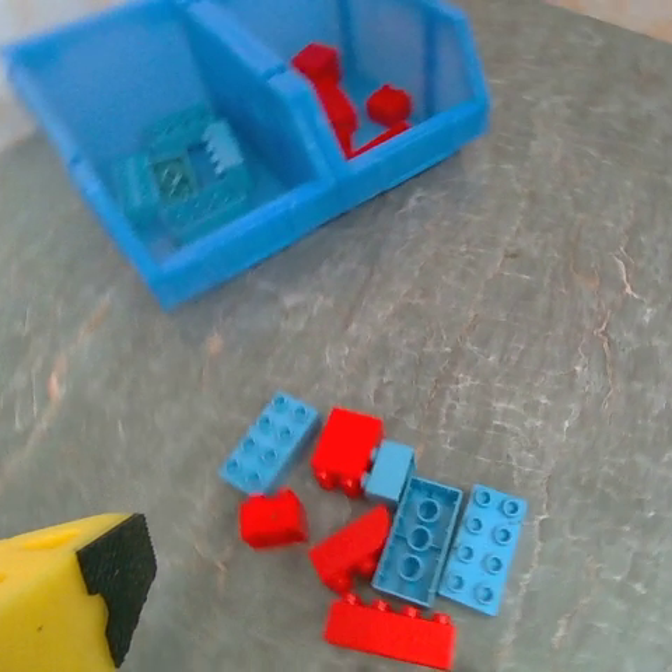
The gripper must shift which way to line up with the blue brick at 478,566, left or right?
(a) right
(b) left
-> (a)
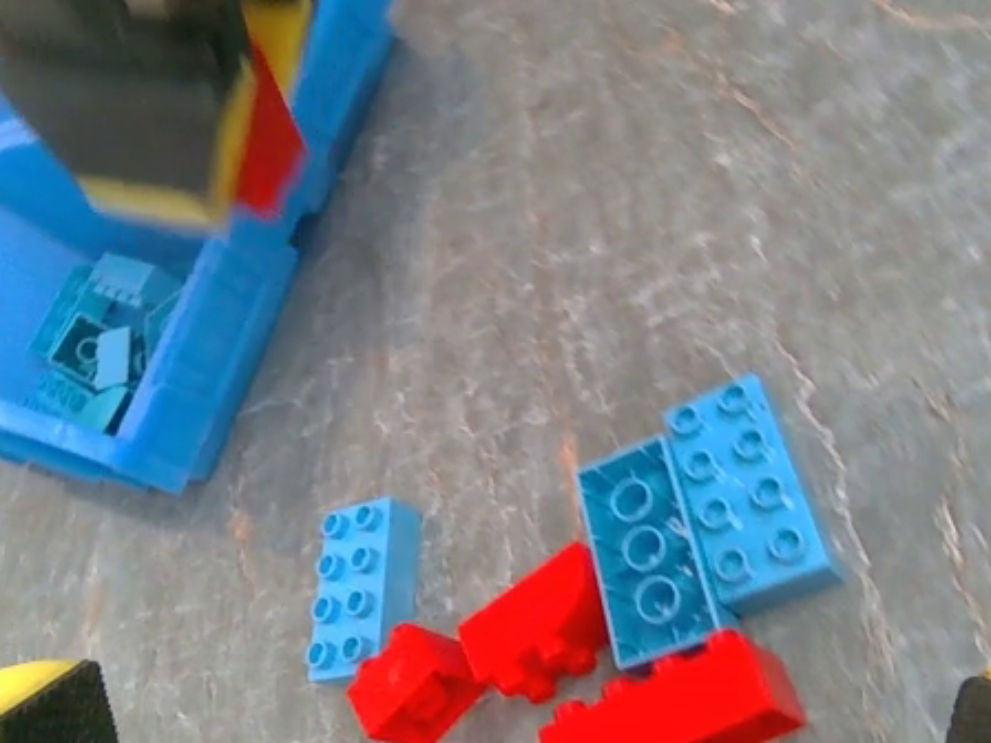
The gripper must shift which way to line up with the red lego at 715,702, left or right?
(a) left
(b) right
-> (b)
